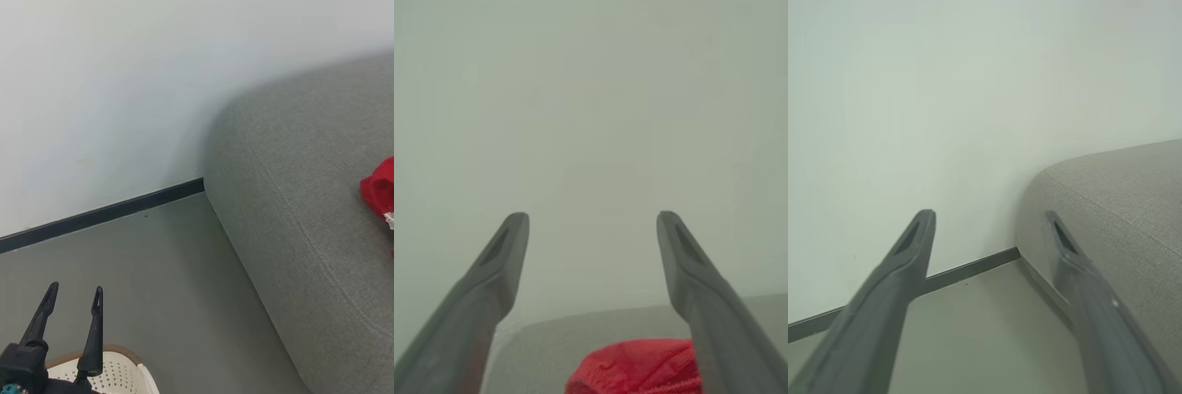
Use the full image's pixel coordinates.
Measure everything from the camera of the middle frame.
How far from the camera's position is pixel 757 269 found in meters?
0.73

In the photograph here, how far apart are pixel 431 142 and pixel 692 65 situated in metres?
0.48

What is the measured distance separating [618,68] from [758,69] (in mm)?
288

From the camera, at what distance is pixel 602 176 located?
61.8 centimetres

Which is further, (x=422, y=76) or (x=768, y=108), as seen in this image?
(x=768, y=108)

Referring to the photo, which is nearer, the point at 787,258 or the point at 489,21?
the point at 489,21

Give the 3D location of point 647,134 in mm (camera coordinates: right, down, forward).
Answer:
(107, -120, 618)

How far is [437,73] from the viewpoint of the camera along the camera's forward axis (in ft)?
1.72

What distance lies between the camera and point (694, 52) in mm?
600

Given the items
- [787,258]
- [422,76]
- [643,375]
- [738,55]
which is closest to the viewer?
[643,375]

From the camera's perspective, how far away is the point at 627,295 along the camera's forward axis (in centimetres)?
67.8

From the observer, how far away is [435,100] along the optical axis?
53.3cm

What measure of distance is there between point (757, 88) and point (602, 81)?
32.1 cm

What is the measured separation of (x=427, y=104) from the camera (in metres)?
0.53

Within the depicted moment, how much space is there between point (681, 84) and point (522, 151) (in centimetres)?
32.3

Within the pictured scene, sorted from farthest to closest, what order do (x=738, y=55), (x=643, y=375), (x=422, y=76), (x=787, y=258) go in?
(x=787, y=258)
(x=738, y=55)
(x=422, y=76)
(x=643, y=375)

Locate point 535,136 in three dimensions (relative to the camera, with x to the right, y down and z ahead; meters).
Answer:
(-0.099, -0.106, 0.579)

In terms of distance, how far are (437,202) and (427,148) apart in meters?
0.09

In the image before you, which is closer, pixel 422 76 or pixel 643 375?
pixel 643 375

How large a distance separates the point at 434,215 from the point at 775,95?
70.3 centimetres

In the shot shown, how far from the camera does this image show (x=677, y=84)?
0.61 meters

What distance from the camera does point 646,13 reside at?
56.8cm

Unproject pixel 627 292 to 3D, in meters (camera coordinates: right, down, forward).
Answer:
(0.075, 0.203, 0.677)
